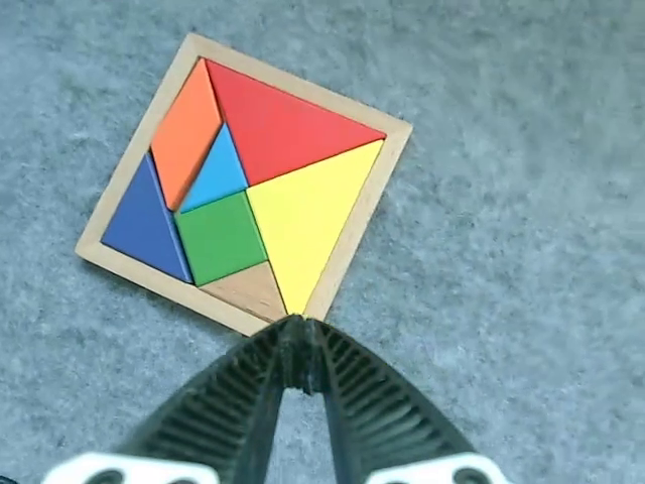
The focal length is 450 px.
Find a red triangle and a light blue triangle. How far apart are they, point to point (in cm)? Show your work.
Red triangle: at (283, 133), depth ≈ 21.4 cm
Light blue triangle: at (220, 178), depth ≈ 21.2 cm
Gap across the image ≈ 3.7 cm
Depth gap = 21.4 − 21.2 = 0.2 cm
Distance = √(gap across the image² + depth gap²) = √(3.7² + 0.2²) = 3.7 cm
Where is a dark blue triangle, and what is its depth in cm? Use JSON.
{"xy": [142, 231], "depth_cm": 21.1}
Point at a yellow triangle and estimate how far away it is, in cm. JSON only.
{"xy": [300, 207], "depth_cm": 20.9}
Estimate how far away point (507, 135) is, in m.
0.219
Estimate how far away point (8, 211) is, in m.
0.225
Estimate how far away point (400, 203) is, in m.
0.217
